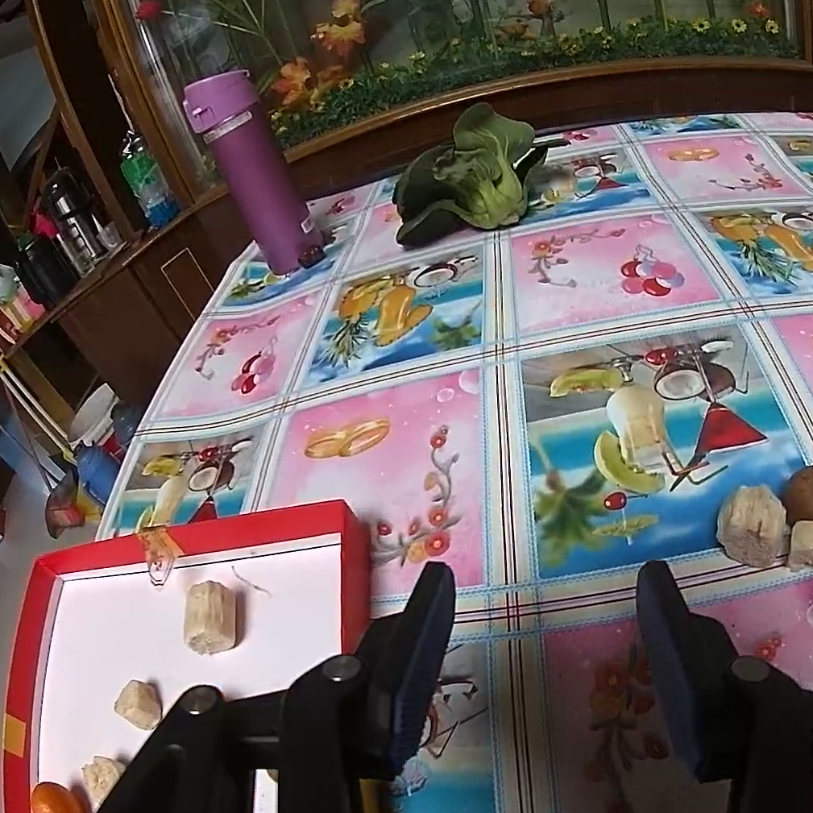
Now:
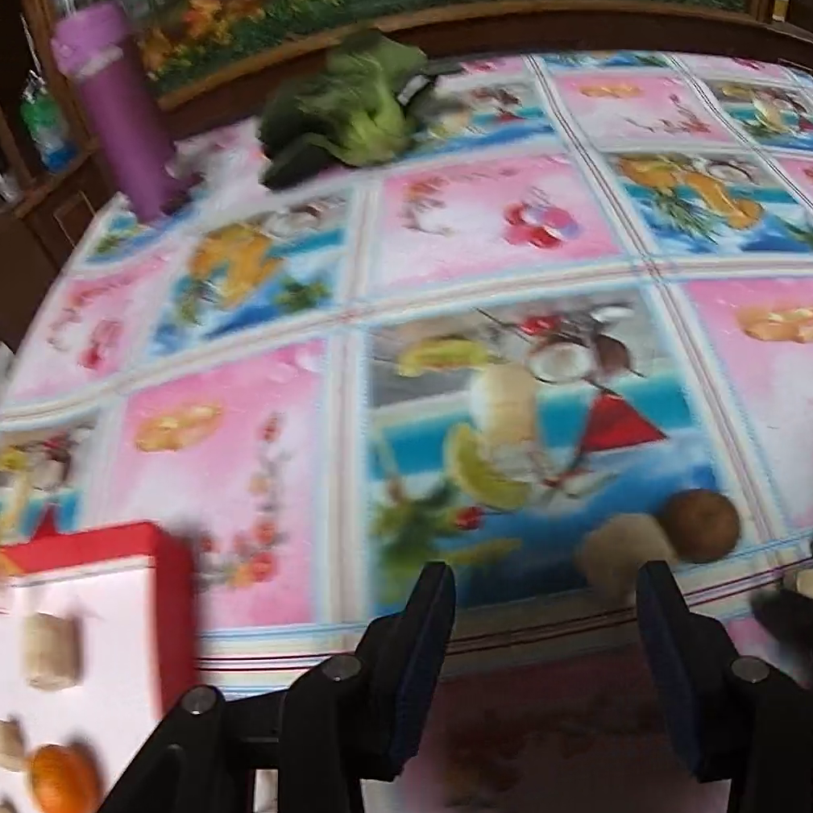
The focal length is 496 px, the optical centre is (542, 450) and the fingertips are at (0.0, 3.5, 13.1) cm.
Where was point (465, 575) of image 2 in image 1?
[611, 543]
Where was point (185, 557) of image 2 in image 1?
[365, 538]
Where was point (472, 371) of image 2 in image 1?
[609, 392]
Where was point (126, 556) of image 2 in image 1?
[313, 535]
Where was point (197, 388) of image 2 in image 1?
[362, 407]
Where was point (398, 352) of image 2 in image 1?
[547, 378]
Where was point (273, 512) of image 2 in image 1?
[444, 502]
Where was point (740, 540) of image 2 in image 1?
out of view
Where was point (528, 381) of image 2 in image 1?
[654, 399]
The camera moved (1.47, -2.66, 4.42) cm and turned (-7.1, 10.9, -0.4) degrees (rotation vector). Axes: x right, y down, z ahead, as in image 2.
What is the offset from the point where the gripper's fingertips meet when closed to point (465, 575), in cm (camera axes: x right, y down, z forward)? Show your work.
In image 1: (611, 543)
Lens distortion: small
With the camera's turn undone = (611, 543) rotated by (7.1, -10.9, 0.4) degrees = (515, 480)
Disparity in y = 480 − 575 = -95 px
Pixels from centre = 480 − 450 = 30 px
Depth = (focal length × move down − pixels from centre × move ahead) ÷ disparity = (496 × (-2.66) − 30 × 4.42) ÷ (-95) = (-1319.36 − 132.6) ÷ (-95) = -1451.96 ÷ (-95) = 15.3 cm
Right of the camera ≈ -2.5 cm
Down from the camera ≈ 4.0 cm
From the fingertips = (right, down, depth) − fingertips = (-2.5, 4.0, 15.3) − (0.0, 3.5, 13.1) = (-2.5, 0.5, 2.2) cm
Between the fingers? no
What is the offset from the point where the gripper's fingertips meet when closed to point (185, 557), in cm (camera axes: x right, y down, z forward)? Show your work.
In image 1: (365, 538)
Lens distortion: too large to triangulate
Depth ≈ 14.2 cm
Right of the camera ≈ -12.9 cm
Down from the camera ≈ 3.8 cm
From the fingertips = (right, down, depth) − fingertips = (-12.9, 3.8, 14.2) − (0.0, 3.5, 13.1) = (-12.9, 0.3, 1.1) cm
Between the fingers? no
